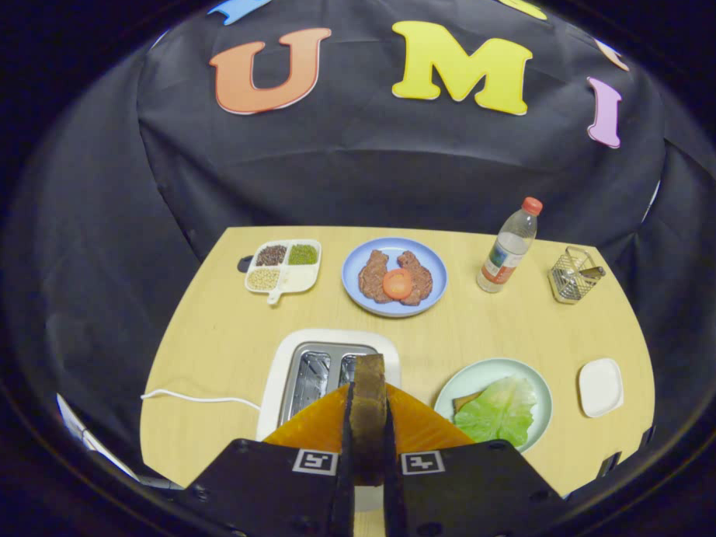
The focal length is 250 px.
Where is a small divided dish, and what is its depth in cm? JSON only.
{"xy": [278, 277], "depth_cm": 47.4}
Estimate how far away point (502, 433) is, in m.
0.263
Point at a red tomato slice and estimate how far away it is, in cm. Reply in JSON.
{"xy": [399, 277], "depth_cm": 47.6}
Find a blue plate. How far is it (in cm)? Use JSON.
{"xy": [392, 246], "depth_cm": 55.9}
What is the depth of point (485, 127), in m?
0.492
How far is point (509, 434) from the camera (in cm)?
25.9
